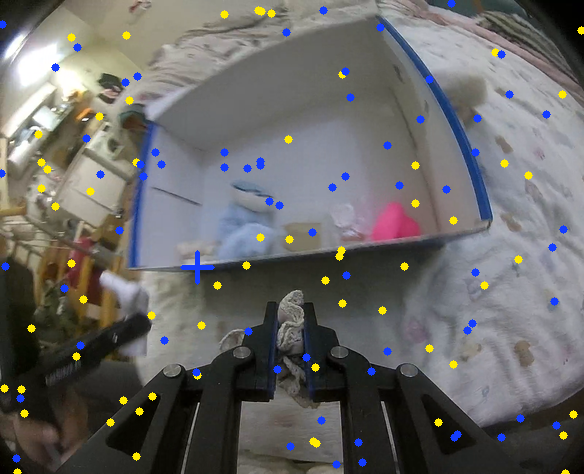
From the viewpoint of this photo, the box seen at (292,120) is 28.2 centimetres away.
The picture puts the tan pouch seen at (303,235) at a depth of 24.1 centimetres.
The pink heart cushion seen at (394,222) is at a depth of 17.8 centimetres.
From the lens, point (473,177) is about 9.2 centimetres away.
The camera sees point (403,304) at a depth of 18.6 centimetres.
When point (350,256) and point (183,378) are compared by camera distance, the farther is point (350,256).
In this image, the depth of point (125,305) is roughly 14.5 centimetres.
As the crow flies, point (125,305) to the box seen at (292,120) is 30.3 centimetres.
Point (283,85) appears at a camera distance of 22.9 centimetres.
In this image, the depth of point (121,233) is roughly 173.3 centimetres.
